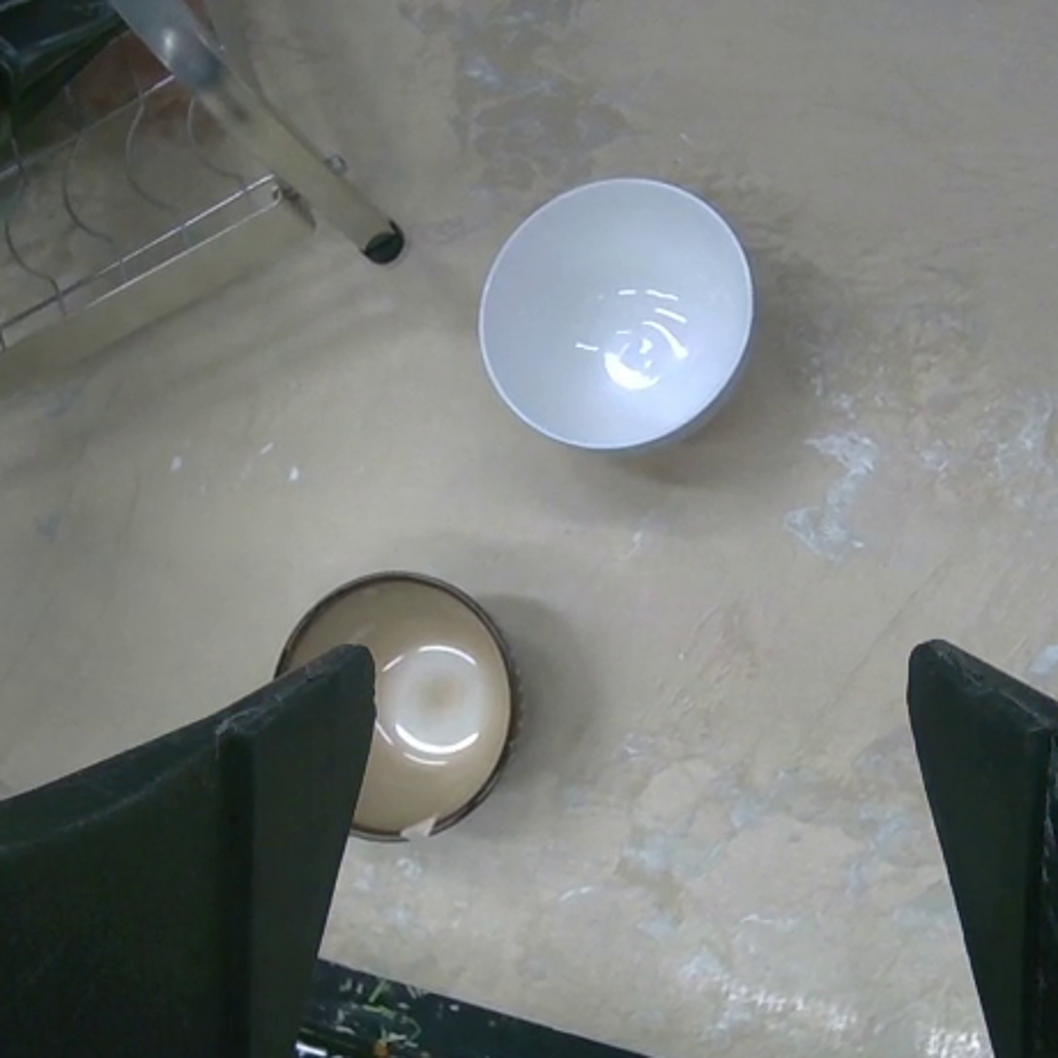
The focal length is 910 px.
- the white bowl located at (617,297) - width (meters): 0.114
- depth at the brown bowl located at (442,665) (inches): 17.2
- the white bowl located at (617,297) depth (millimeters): 404
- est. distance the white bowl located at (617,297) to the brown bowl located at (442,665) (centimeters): 19.1
